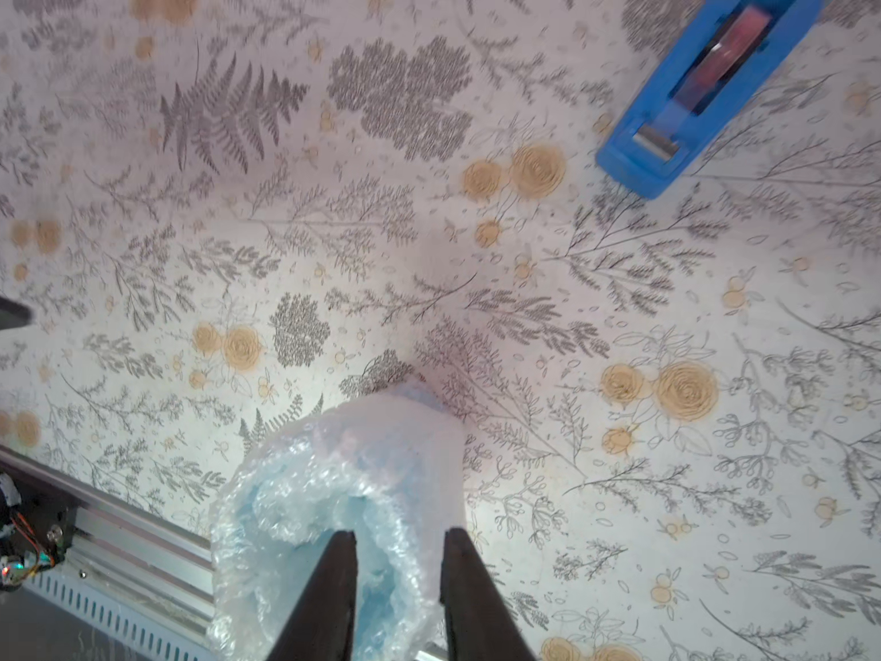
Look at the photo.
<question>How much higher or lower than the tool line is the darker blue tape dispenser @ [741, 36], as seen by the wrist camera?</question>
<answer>up by 5.2 in</answer>
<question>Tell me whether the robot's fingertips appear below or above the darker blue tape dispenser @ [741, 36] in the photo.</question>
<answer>below</answer>
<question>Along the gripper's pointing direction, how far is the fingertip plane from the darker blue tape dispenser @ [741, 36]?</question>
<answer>approx. 7.7 in</answer>
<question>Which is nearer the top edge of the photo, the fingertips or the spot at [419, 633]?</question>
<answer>the fingertips</answer>
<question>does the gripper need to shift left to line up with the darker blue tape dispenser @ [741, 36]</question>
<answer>nope</answer>
